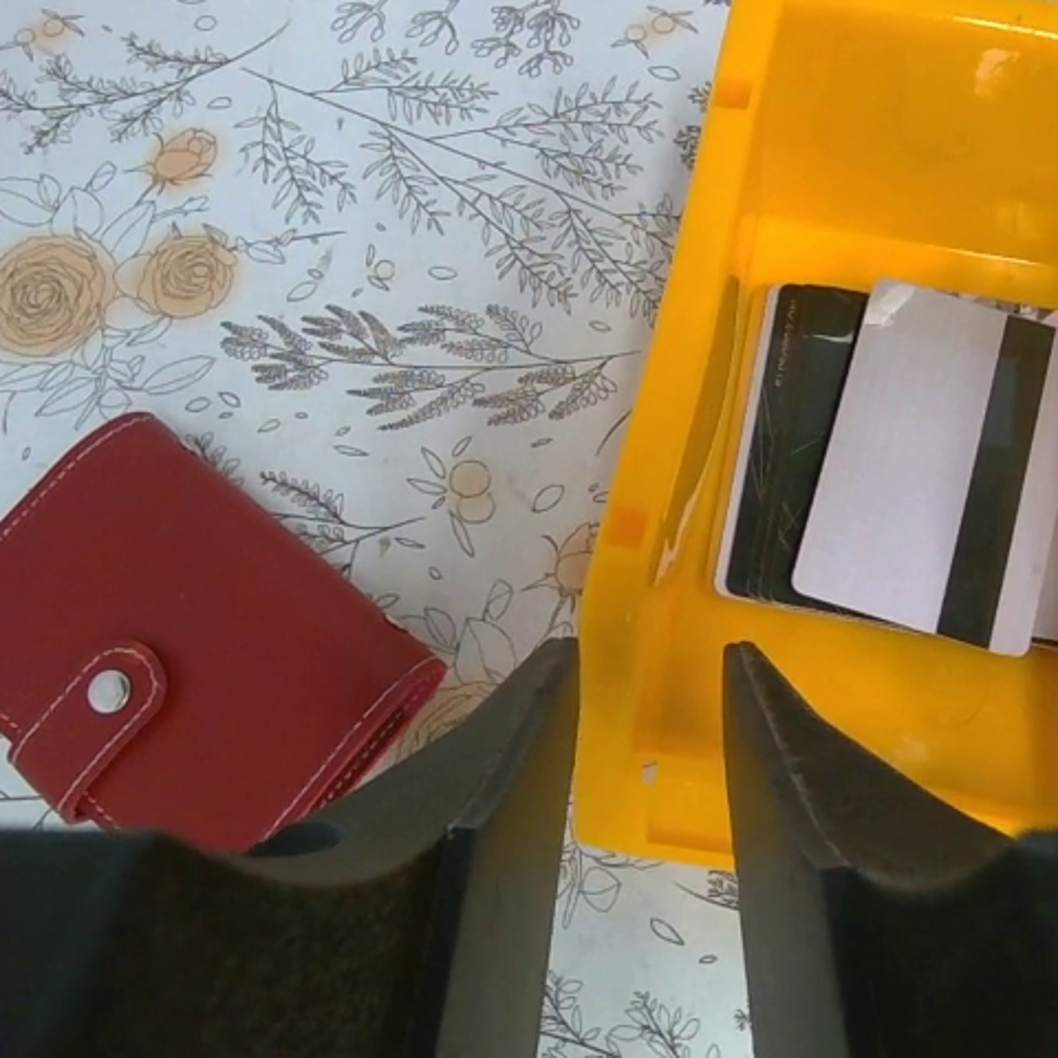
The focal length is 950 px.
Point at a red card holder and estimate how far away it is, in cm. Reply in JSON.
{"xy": [197, 682], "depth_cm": 21.5}
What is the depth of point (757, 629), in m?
0.23
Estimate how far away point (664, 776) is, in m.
0.18
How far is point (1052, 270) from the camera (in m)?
0.25
